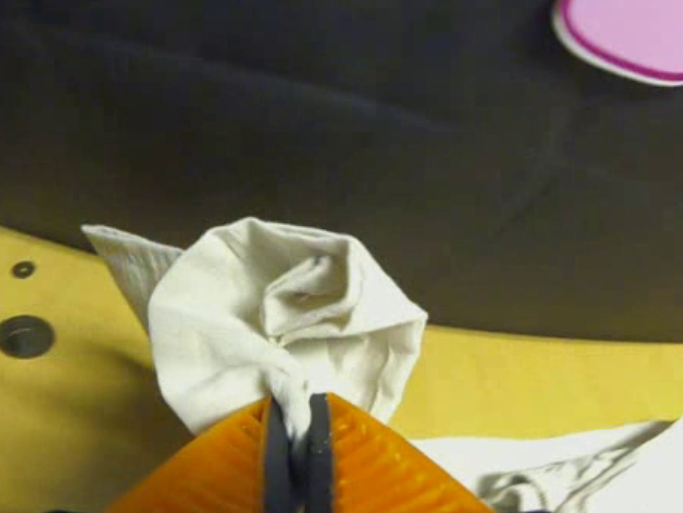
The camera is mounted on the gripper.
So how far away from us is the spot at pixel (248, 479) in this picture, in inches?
3.9 inches
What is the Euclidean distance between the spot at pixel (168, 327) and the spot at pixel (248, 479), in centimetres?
7.3 centimetres
